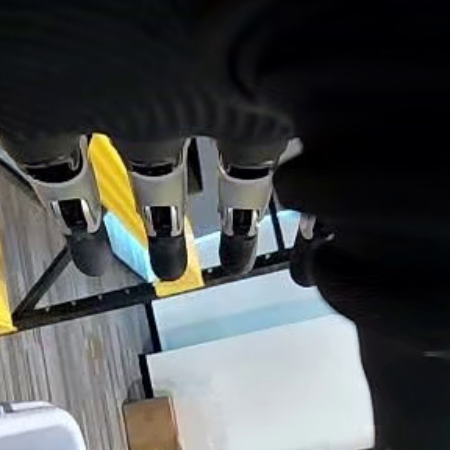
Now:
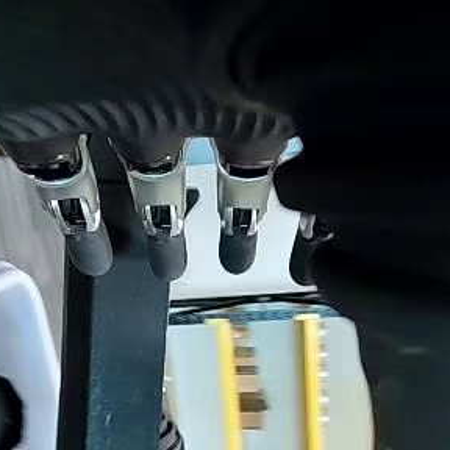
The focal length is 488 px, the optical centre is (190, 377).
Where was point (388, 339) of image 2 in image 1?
on the gripper
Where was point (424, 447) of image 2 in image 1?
on the gripper
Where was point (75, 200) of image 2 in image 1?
on the gripper
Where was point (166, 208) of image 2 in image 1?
on the gripper
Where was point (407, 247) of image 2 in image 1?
on the gripper
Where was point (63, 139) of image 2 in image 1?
on the gripper
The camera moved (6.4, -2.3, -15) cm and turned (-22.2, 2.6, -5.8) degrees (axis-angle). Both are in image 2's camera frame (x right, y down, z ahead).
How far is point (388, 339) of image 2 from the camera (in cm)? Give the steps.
Match in image 1: it moves with the camera, so can't triangulate
Depth by eye ≈ 6.4 cm
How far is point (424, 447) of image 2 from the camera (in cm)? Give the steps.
Match in image 1: it moves with the camera, so can't triangulate
Depth by eye ≈ 6.8 cm
